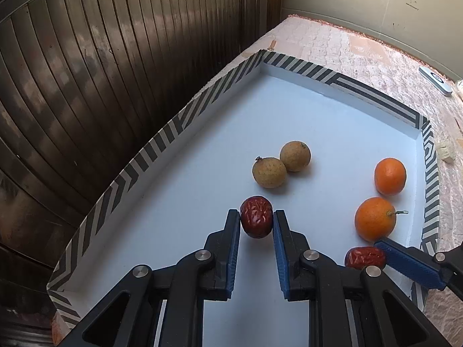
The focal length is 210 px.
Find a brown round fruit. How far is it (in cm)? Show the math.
Location: (295, 155)
Endpoints: (287, 143), (303, 168)
Size in pixels = sqrt((303 - 287)^2 + (168 - 143)^2) = 30 px
Real size: about 2.3 cm
Depth = focal length * real size / size in pixels = 210 * 2.3 / 30 = 16.1 cm
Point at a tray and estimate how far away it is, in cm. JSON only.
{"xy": [174, 194], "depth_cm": 15.2}
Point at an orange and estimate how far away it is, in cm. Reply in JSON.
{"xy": [390, 172], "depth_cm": 13.6}
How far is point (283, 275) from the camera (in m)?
0.074
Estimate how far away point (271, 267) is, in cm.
12.5
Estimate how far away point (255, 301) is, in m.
0.112
